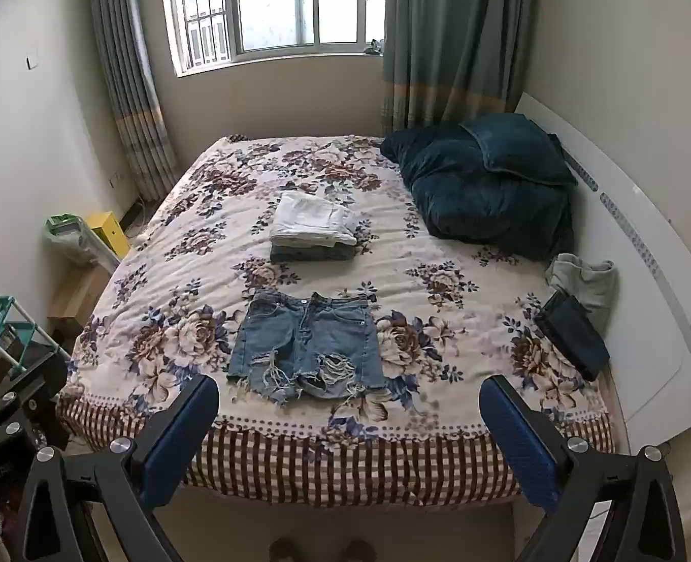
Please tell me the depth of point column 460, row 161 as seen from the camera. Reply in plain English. Point column 460, row 161 sits 1.098 metres from the camera.
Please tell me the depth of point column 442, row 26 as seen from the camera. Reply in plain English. Point column 442, row 26 sits 1.243 metres from the camera.
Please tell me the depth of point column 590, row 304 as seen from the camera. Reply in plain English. Point column 590, row 304 sits 0.825 metres from the camera.
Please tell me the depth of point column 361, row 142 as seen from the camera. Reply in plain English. Point column 361, row 142 sits 1.667 metres from the camera.
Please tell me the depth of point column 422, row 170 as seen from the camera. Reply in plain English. Point column 422, row 170 sits 1.212 metres from the camera.
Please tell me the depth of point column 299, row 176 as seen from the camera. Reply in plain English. Point column 299, row 176 sits 1.422 metres from the camera.
